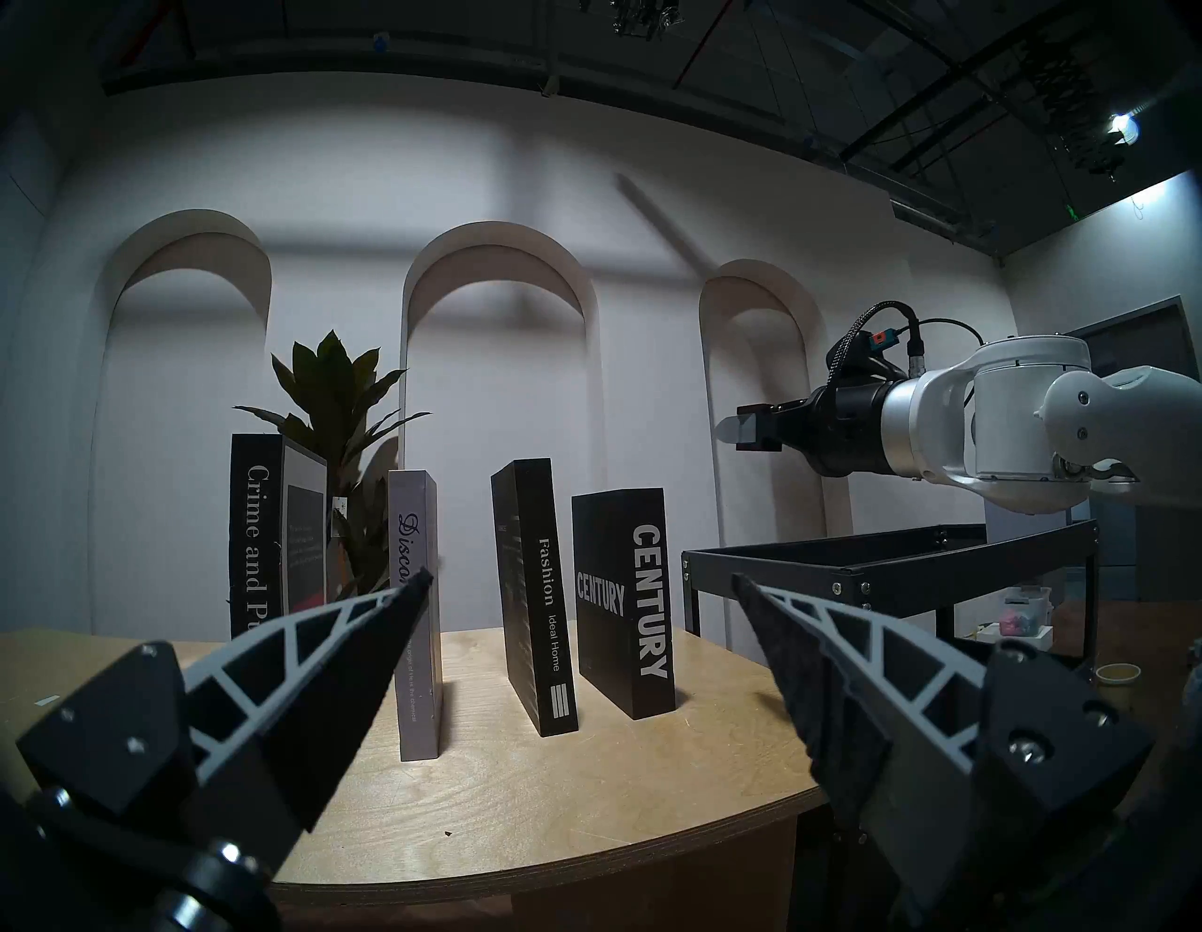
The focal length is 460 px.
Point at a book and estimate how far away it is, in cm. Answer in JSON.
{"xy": [411, 486], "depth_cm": 37.2}
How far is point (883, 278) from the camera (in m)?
2.525
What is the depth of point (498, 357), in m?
1.967
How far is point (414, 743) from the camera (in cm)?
34.5
